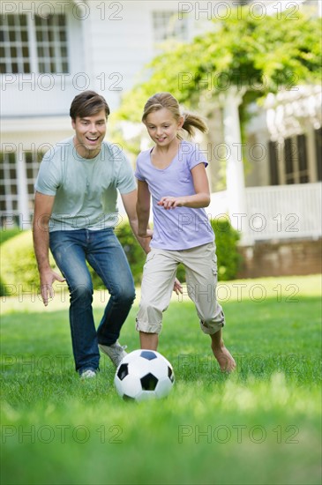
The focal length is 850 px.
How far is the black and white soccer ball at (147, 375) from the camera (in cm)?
454.3
